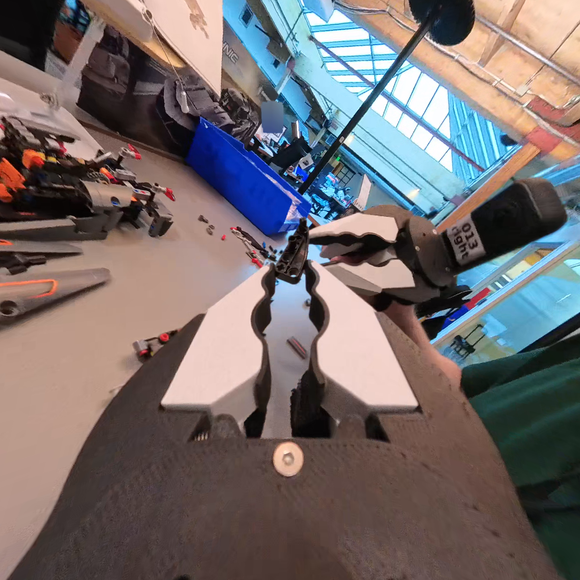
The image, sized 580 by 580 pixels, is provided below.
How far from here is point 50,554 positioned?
41 millimetres

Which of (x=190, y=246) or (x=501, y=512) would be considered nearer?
(x=501, y=512)

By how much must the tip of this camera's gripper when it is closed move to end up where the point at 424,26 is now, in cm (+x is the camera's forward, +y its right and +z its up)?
(114.9, 71.9, 139.2)

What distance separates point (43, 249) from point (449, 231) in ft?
1.13

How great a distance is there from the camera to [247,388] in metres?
0.07

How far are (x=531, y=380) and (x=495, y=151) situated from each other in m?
5.58

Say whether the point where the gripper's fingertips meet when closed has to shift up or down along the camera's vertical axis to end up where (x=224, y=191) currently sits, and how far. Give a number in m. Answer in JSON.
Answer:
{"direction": "up", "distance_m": 0.216}

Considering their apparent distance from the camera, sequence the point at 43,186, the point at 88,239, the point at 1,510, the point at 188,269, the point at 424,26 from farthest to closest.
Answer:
the point at 424,26
the point at 188,269
the point at 88,239
the point at 43,186
the point at 1,510

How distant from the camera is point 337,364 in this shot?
74mm

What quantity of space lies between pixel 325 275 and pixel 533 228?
165 mm

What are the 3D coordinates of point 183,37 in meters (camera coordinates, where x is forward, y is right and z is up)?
(0.317, -0.139, 0.329)

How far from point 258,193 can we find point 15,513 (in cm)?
54.1

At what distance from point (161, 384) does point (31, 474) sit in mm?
107

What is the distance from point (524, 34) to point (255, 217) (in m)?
4.38

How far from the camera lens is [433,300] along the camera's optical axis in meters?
1.87

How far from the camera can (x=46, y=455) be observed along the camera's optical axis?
116 mm

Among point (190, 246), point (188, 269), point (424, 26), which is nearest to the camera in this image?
point (188, 269)

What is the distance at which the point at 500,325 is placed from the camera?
3.74 meters

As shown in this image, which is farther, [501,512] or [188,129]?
[188,129]

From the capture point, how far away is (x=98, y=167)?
27.4 cm

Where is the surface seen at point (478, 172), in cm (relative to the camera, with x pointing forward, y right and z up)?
(483.3, 374.7, 233.1)

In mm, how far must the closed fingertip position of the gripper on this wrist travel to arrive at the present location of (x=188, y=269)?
186

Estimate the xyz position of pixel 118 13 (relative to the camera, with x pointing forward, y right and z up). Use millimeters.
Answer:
(250, -176, 285)

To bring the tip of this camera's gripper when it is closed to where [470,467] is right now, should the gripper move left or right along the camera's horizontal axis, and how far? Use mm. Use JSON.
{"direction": "right", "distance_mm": 38}

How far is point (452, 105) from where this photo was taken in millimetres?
4585

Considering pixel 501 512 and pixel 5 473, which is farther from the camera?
pixel 5 473

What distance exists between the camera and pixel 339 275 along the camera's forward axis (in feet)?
0.59
